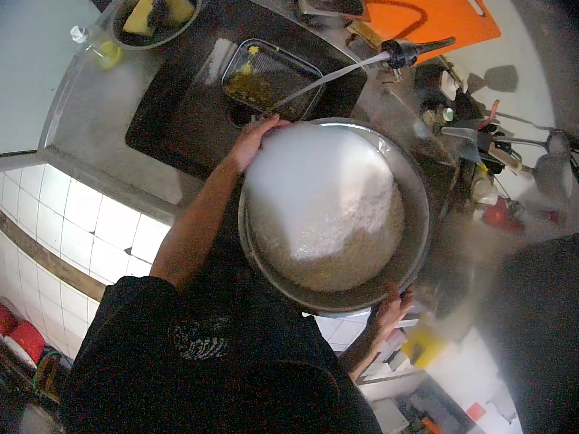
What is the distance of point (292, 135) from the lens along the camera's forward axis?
424mm

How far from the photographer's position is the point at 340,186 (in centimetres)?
46.0

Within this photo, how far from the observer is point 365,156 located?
1.500 feet

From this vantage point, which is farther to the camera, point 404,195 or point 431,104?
point 431,104

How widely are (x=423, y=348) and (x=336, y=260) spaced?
7.990 ft

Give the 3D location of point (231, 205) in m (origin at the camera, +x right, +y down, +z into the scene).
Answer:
(-0.106, -0.021, 0.406)

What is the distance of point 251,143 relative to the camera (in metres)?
0.408

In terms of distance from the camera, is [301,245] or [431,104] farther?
[431,104]

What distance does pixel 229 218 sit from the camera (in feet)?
1.325

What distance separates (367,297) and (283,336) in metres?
0.240

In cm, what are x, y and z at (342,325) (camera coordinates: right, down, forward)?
(50.8, 101.5, 192.9)

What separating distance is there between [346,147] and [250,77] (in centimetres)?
43.6

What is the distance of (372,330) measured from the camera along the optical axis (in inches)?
14.36

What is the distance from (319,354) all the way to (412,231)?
0.340 meters

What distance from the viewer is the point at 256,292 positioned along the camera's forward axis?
14.59 inches

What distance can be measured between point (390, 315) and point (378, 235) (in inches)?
7.20

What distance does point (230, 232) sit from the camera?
40.4 cm

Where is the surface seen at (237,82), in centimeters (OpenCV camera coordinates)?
(-16.6, -43.8, 63.8)

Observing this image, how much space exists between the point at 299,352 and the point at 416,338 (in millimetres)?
2297

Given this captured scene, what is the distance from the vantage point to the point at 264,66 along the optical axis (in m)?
0.623
